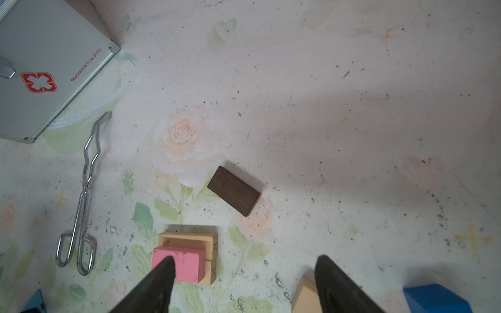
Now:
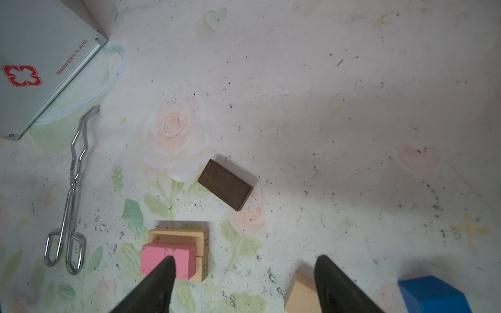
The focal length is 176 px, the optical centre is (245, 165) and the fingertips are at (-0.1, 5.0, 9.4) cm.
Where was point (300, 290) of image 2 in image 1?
[307, 295]
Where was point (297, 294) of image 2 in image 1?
[304, 299]
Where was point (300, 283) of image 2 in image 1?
[307, 288]
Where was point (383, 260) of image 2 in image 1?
[389, 268]
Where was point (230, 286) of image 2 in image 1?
[238, 290]
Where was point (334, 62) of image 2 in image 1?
[340, 73]
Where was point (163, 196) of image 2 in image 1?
[173, 201]
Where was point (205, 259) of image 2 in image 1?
[214, 263]
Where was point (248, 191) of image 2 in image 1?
[256, 197]
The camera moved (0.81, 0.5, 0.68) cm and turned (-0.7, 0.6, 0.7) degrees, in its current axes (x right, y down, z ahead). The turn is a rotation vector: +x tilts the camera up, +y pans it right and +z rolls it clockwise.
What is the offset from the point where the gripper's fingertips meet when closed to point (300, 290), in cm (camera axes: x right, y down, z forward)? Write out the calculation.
Same point in image 1: (307, 295)
Lens distortion: small
Corrected for the turn = (307, 295) rotated by (0.7, -0.6, -0.7) degrees = (306, 290)
Shift in x = 306 − 300 = 6 px, too small to triangulate
Estimated depth ≈ 16.1 cm
Right of the camera ≈ 5.0 cm
Down from the camera ≈ 10.6 cm
From the fingertips = (right, down, depth) − fingertips = (5.0, 10.6, 16.1) − (-0.1, 5.0, 9.4) = (5.1, 5.6, 6.7) cm
Between the fingers? no
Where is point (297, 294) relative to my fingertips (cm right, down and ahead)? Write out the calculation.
Same point in image 1: (304, 299)
Lens distortion: small
Corrected for the turn = (304, 299) rotated by (0.7, -0.6, -0.7) degrees = (303, 294)
Shift in x = 303 − 297 = 6 px, too small to triangulate
Estimated depth ≈ 16.2 cm
Right of the camera ≈ 4.8 cm
Down from the camera ≈ 11.1 cm
From the fingertips = (right, down, depth) − fingertips = (4.8, 11.1, 16.2) − (-0.1, 5.0, 9.4) = (4.9, 6.1, 6.8) cm
Between the fingers? no
